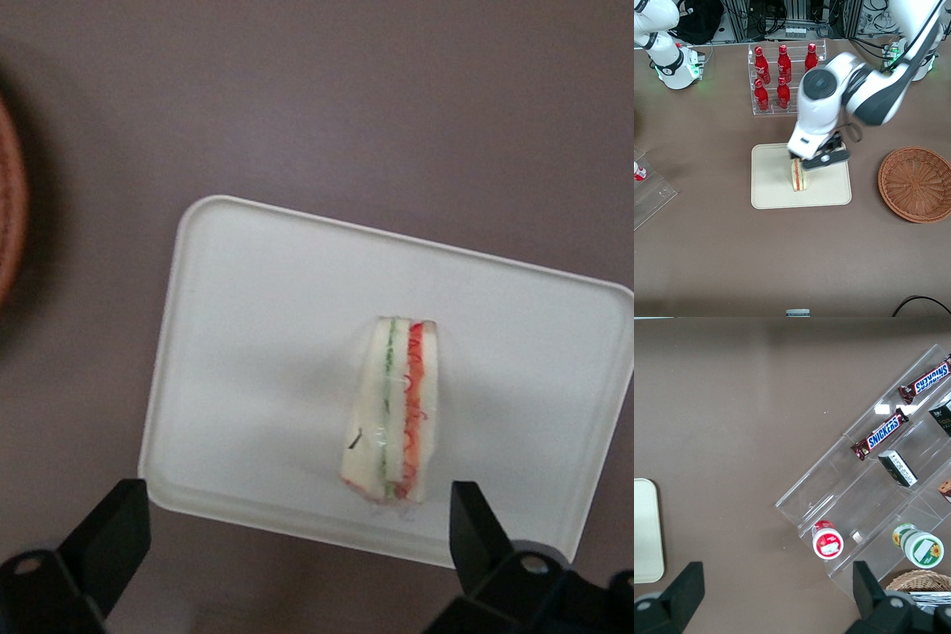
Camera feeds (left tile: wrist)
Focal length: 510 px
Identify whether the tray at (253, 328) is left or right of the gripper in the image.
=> Left
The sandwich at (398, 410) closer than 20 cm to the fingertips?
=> No
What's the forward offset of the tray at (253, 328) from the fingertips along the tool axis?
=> 25.9 cm
